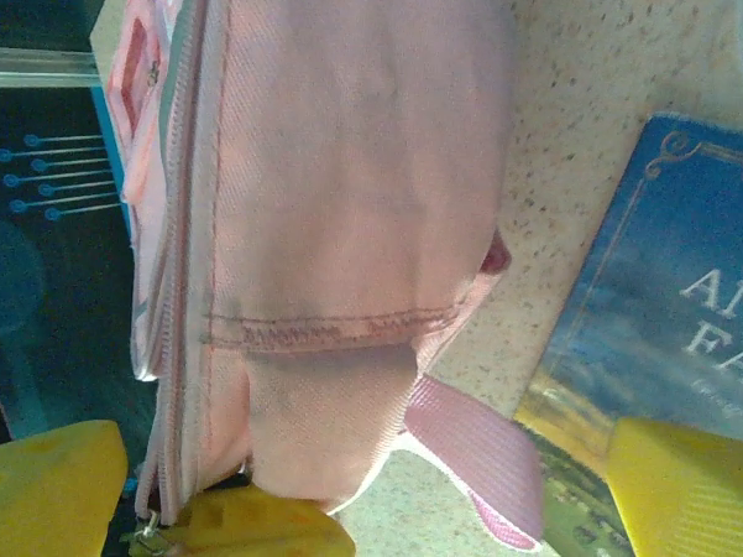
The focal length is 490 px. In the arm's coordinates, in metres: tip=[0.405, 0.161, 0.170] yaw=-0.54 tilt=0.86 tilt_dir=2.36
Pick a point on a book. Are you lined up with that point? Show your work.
Book: at (649, 341)
Spot straight below the gripper: (646, 283)
Offset right in the picture: about 0.004 m
Offset up in the picture: about -0.022 m
Picture right, in the arm's axes = (cos(yaw), sin(yaw)) = (cos(-0.54), sin(-0.54)) = (0.858, -0.514)
Picture up, in the arm's axes = (-sin(yaw), cos(yaw)) = (0.514, 0.858)
Move = offset right * picture right + offset up * picture up = 0.004 * (0.858, -0.514) + (-0.022) * (0.514, 0.858) = (-0.008, -0.021) m
Goal = tip + move = (0.405, 0.161) + (-0.008, -0.021) = (0.397, 0.140) m
Length of the move = sqrt((-0.008)^2 + (-0.021)^2) = 0.022 m
Lined up (within 0.02 m)? 0.022 >= 0.02, so no
